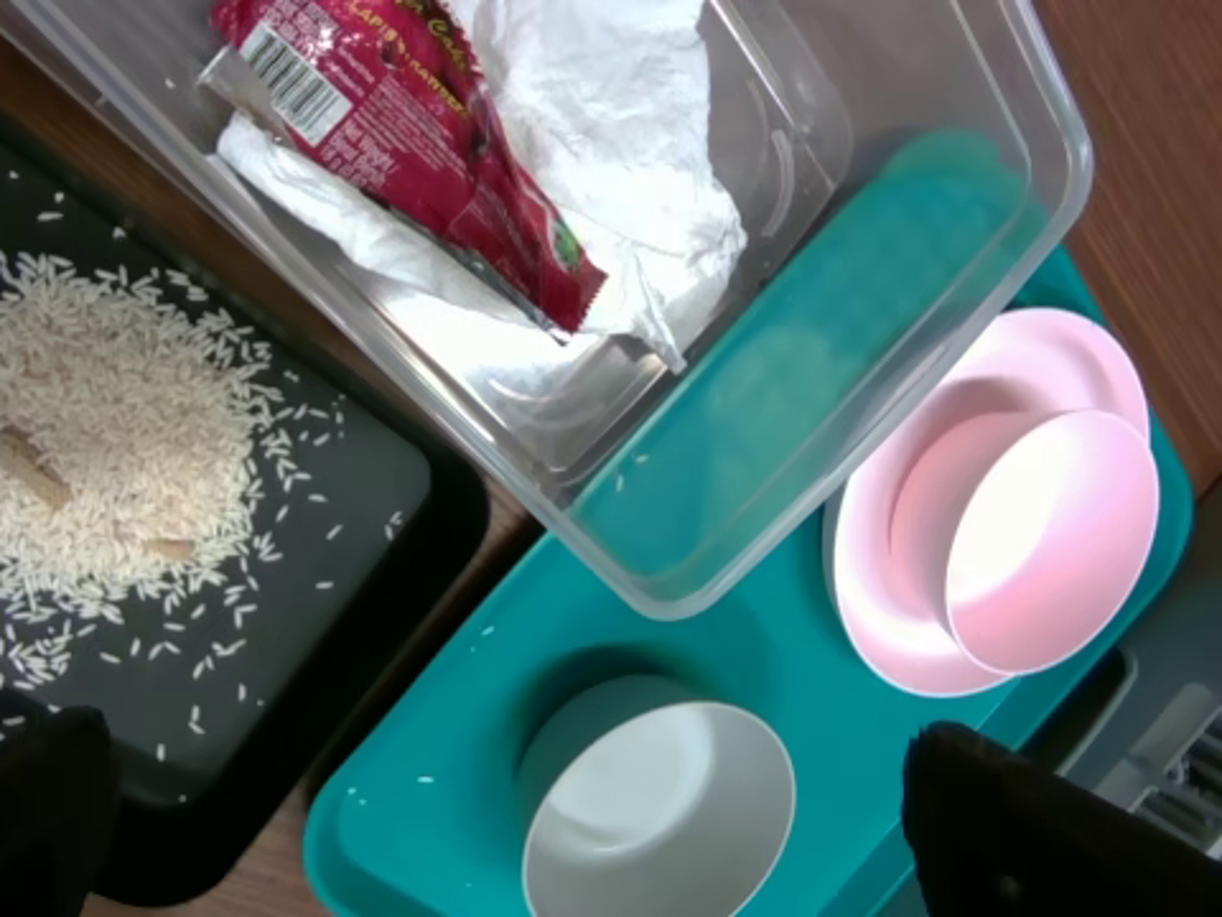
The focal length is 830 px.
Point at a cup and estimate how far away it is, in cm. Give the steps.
Location: (655, 778)
Opposite edges: (523, 796), (793, 796)
Size in pixels = 793 − 523 = 270 px
Actual size ≈ 11.4 cm
Depth = focal length × actual size / size in pixels = 830 × 11.4 / 270 = 35.0 cm
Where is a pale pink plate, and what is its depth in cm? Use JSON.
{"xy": [1047, 365], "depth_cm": 37.4}
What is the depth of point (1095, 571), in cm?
38.2
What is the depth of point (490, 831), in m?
0.36
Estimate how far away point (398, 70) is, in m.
0.22
